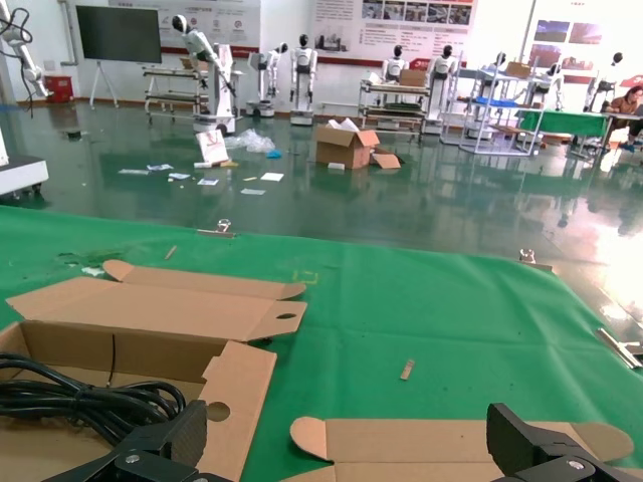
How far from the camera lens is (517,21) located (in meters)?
5.11

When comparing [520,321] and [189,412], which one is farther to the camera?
[520,321]

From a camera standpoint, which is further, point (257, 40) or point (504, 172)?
point (257, 40)

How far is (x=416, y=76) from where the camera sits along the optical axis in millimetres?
5366

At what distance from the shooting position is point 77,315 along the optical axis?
423 millimetres

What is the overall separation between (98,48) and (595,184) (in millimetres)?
6687

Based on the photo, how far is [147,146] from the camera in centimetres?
436.7

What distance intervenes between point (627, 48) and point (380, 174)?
12.601 feet

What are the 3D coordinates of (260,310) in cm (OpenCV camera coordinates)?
(-7.9, 8.5, 49.8)

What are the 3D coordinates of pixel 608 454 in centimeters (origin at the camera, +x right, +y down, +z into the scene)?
(25.7, 19.0, 35.1)

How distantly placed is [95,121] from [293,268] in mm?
5687

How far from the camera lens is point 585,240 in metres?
2.80

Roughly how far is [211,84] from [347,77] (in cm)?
200.6

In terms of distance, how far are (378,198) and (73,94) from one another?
17.473 ft

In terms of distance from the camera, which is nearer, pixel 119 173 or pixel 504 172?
pixel 119 173

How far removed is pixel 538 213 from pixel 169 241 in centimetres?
329.7

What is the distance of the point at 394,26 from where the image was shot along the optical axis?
5.45 metres

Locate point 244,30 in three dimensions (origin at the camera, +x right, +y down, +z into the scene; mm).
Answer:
(-1114, -3008, 5513)

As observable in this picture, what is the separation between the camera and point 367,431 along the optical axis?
1.190ft

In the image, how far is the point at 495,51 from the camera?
5.26 metres

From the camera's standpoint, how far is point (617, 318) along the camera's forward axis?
74.31 inches

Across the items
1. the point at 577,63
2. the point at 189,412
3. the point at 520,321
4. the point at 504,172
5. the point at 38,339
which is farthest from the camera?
the point at 577,63

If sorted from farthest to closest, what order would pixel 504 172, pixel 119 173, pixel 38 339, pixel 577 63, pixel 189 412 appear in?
pixel 577 63
pixel 504 172
pixel 119 173
pixel 38 339
pixel 189 412
